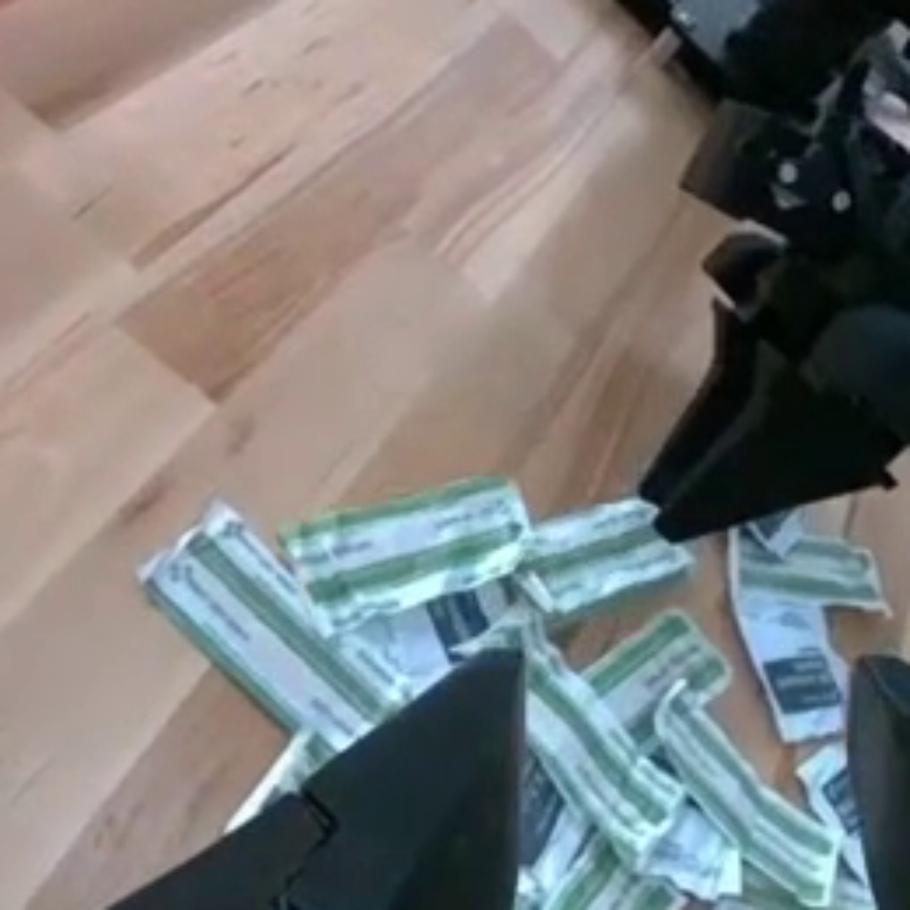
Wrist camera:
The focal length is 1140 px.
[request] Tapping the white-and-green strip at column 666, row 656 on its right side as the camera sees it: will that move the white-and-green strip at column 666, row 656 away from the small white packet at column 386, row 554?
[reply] No.
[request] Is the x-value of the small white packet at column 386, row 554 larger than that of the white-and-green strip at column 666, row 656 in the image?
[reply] No.
